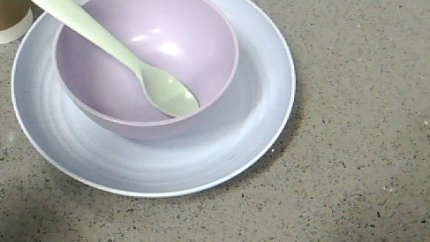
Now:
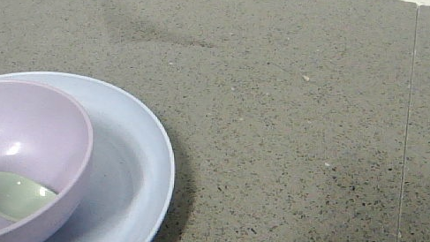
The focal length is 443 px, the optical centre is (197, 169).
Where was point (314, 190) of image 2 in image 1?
[407, 143]
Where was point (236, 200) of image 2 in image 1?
[335, 135]
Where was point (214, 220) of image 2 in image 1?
[312, 147]
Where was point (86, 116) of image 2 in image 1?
[235, 37]
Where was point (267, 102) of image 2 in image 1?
[388, 48]
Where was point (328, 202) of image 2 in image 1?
[415, 157]
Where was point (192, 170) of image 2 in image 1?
[303, 98]
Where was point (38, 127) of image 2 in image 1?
[185, 31]
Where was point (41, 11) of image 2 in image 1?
out of view
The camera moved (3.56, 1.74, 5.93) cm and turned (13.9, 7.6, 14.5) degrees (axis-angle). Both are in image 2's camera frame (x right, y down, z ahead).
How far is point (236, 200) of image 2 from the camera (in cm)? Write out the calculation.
Same point in image 1: (335, 135)
Lens distortion: small
Without the rotation = (335, 135) rotated by (-13.9, -7.6, -14.5) degrees = (274, 216)
Shift in x = 274 - 236 = 38 px
Pixels from centre = 274 - 197 = 77 px
Depth = (focal length × move right - pixels from centre × move ahead) / shift = (443 × 3.56 - 77 × 5.93) / 38 = (1577.08 - 456.61) / 38 = 1120.47 / 38 = 29.5 cm
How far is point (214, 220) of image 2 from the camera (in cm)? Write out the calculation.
Same point in image 1: (312, 147)
Lens distortion: small
Without the rotation = (312, 147) rotated by (-13.9, -7.6, -14.5) degrees = (257, 233)
Shift in x = 257 - 214 = 43 px
Pixels from centre = 257 - 197 = 60 px
Depth = (focal length × move right - pixels from centre × move ahead) / shift = (443 × 3.56 - 60 × 5.93) / 43 = (1577.08 - 355.8) / 43 = 1221.28 / 43 = 28.4 cm
